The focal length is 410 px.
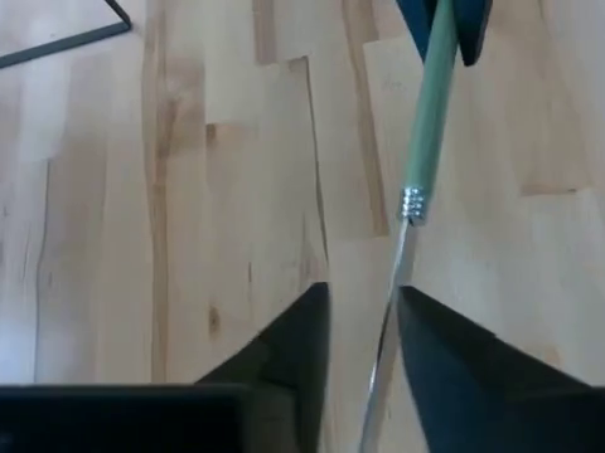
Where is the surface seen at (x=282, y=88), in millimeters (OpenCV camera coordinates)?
(-15, -108, 322)

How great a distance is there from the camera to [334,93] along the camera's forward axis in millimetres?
309

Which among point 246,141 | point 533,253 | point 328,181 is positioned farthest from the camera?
point 246,141

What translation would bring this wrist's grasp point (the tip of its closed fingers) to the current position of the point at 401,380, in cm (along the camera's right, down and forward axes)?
(4.4, 7.4, 13.7)

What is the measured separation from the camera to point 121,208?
32.8 cm

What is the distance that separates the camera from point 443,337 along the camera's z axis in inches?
2.88

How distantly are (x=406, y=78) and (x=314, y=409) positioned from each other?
0.28 m

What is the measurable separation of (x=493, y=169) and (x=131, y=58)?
31.5 cm

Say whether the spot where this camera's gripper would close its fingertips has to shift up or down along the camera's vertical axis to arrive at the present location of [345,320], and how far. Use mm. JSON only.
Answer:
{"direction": "down", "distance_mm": 41}

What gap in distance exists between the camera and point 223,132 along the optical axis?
12.74 inches

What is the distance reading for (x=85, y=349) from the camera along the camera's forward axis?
0.30 meters

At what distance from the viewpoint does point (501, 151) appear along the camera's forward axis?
0.27 metres

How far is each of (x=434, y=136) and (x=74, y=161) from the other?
0.33 m

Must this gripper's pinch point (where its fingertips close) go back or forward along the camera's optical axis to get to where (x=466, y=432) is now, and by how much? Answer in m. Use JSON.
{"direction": "back", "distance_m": 0.045}

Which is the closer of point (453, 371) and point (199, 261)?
point (453, 371)

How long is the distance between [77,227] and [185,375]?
0.15 metres

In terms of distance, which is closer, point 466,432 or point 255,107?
point 466,432

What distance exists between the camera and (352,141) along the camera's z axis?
0.29 meters

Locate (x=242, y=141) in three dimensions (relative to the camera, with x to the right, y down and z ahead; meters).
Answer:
(-0.045, -0.065, 0.317)

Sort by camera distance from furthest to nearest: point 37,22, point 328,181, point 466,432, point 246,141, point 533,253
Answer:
point 37,22 > point 246,141 > point 328,181 > point 533,253 > point 466,432

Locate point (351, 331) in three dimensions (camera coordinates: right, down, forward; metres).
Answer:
(0.031, 0.068, 0.260)

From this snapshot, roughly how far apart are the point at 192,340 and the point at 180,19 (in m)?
0.28

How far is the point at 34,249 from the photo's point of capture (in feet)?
1.10

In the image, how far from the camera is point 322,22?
33.0 cm

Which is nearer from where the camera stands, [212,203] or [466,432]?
[466,432]

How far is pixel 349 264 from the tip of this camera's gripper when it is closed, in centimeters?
16.4

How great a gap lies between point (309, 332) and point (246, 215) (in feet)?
0.75
